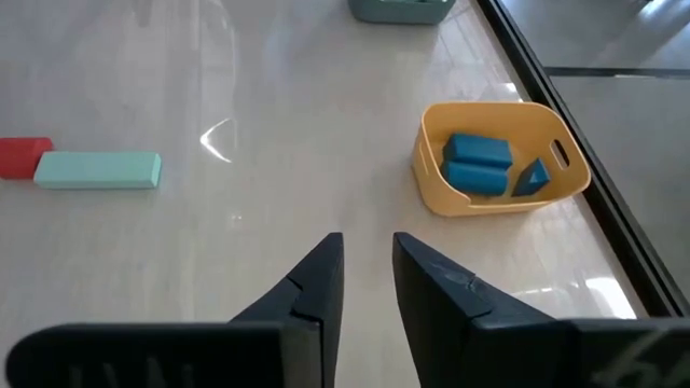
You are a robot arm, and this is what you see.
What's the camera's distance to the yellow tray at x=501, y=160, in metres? Somewhere near 0.342 metres.
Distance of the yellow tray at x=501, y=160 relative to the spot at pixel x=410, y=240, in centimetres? Looks like 28.4 centimetres.
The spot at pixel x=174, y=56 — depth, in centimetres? About 39.0 centimetres.
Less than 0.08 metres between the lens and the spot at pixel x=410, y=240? No.
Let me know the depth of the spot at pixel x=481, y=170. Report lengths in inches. 13.2 inches.
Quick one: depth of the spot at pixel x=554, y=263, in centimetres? About 33.5 centimetres from the camera.
